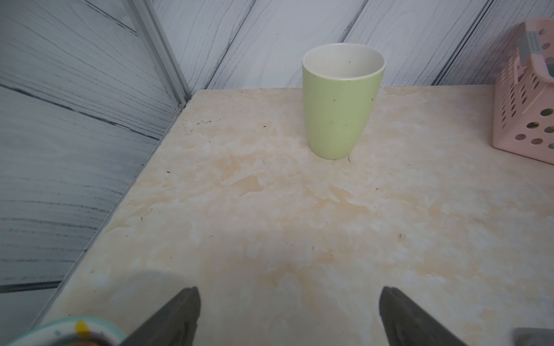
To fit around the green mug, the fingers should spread 68 mm.
